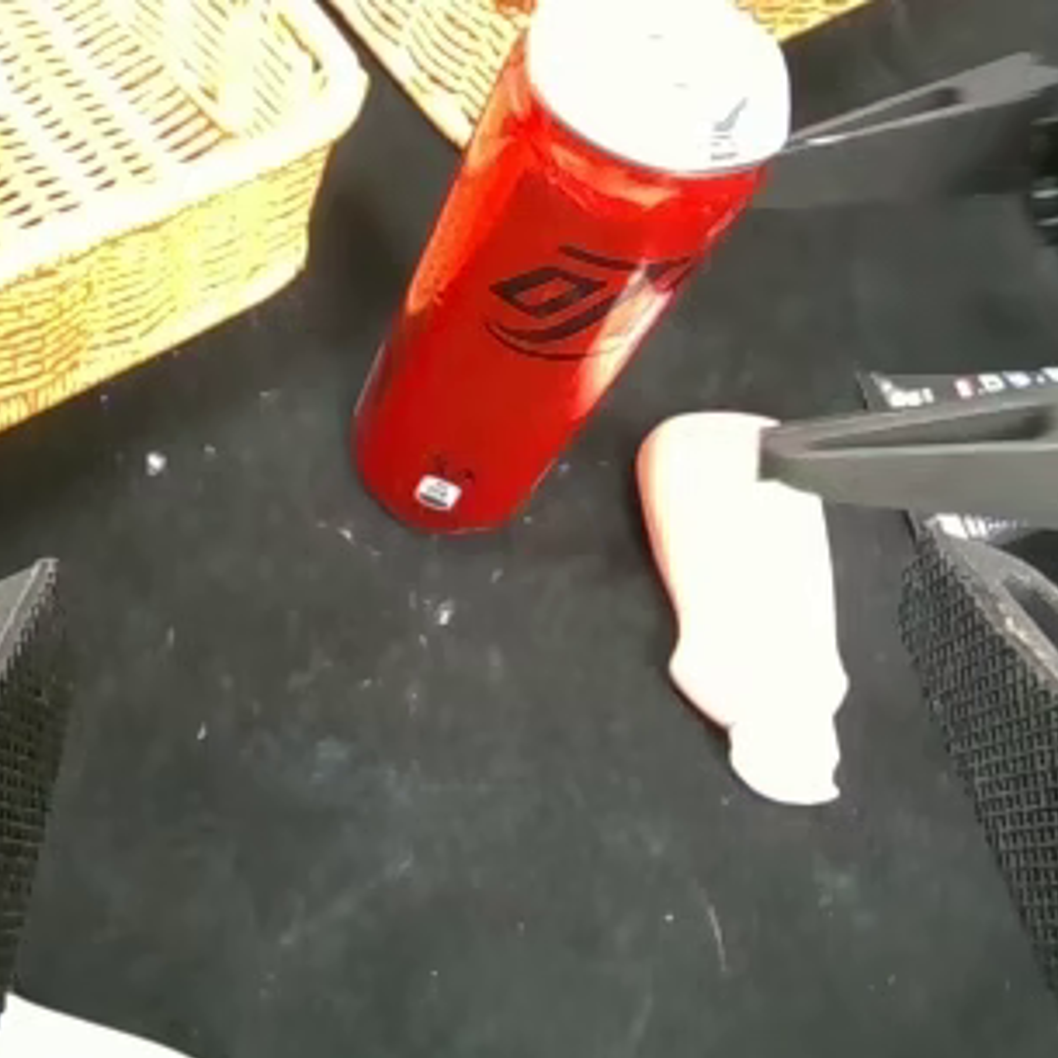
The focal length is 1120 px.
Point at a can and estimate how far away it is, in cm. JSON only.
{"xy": [633, 133], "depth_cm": 20.3}
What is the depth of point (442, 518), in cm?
31.4
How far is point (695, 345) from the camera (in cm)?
37.9
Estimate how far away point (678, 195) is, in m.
0.208
